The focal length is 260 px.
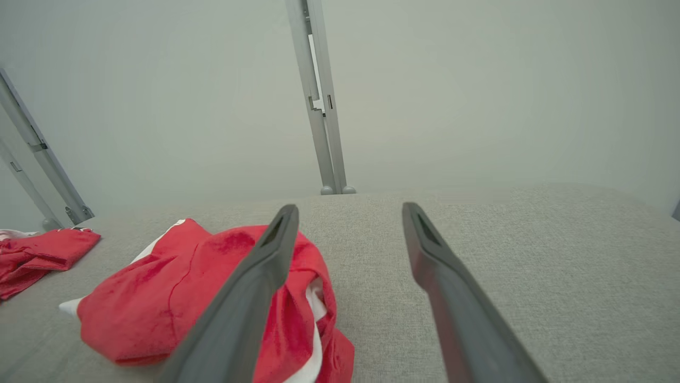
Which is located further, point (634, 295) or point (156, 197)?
point (156, 197)

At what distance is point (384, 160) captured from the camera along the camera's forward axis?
0.717m

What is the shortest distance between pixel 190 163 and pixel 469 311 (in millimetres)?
929

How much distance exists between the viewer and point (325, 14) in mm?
581

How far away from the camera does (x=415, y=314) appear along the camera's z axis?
0.232m

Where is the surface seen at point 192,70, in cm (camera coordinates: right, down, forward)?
(-39.8, -32.4, 69.5)

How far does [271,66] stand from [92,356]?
0.637 meters

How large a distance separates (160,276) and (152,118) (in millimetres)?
745

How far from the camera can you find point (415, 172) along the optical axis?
2.350 feet

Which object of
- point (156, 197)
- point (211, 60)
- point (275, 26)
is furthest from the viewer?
point (156, 197)

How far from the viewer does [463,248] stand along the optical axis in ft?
0.972

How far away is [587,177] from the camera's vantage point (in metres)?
0.643

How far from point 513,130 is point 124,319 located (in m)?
0.764

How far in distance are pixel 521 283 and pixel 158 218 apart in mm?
566

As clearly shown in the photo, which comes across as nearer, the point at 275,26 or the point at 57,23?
the point at 275,26

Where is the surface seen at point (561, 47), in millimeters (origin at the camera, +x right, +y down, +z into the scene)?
(462, -301, 531)

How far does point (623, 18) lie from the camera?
0.489 m

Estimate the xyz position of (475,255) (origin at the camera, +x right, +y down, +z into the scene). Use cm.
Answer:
(14.6, 7.0, 28.4)

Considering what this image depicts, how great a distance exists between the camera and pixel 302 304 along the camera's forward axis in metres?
0.164

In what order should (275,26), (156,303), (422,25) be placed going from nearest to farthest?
(156,303), (422,25), (275,26)

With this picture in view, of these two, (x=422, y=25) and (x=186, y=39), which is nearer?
(x=422, y=25)

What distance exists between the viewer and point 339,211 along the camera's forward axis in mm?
412

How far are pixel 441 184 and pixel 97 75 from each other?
3.429 feet
